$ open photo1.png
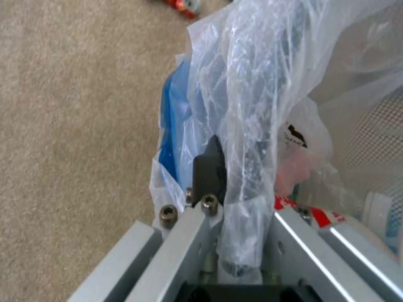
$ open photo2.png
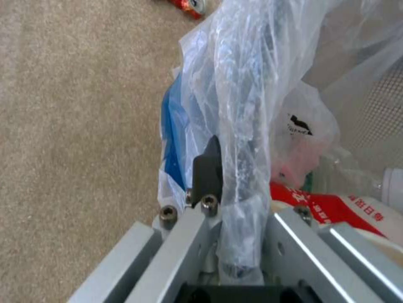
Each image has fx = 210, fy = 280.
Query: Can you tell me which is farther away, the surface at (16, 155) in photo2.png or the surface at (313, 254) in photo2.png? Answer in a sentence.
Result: The surface at (16, 155) in photo2.png is farther.
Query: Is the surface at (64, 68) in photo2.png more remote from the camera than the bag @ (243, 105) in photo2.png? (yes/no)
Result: Yes.
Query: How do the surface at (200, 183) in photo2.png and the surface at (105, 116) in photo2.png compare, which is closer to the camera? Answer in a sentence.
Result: The surface at (200, 183) in photo2.png is closer.
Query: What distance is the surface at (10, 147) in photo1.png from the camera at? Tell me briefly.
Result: 30.3 cm, roughly.
